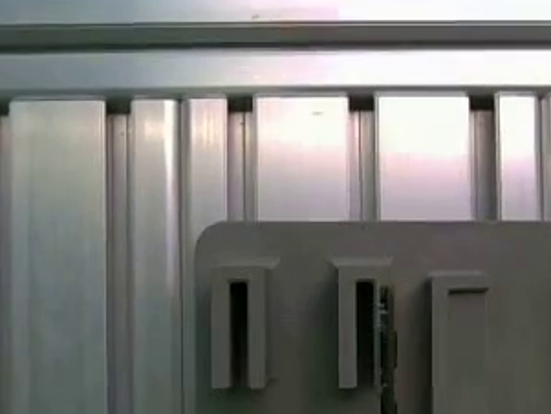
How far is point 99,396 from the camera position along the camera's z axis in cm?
23.3

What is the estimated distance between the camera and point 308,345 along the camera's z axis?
22.6cm

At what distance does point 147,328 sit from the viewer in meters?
0.235

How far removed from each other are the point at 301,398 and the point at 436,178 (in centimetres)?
8.3

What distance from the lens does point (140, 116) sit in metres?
0.243

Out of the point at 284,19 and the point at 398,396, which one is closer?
the point at 398,396

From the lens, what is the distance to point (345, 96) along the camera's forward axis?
0.241 meters

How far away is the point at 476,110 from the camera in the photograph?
241mm

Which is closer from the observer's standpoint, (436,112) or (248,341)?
(248,341)

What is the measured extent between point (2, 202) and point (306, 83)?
0.105 metres

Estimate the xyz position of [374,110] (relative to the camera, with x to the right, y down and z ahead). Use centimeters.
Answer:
(3.3, -3.1, 24.2)

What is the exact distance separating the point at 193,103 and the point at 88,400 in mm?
101

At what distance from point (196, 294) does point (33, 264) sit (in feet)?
0.177

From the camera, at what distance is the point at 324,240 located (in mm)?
229

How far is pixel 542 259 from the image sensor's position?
22.4 centimetres

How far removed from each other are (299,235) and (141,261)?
5.2 centimetres

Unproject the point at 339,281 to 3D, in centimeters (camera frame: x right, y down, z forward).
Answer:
(1.9, 2.1, 20.7)

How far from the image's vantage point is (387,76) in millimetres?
240

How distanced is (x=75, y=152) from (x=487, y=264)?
0.449ft

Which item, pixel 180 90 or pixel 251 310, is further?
pixel 180 90

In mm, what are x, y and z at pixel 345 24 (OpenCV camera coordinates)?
(23, -59, 241)
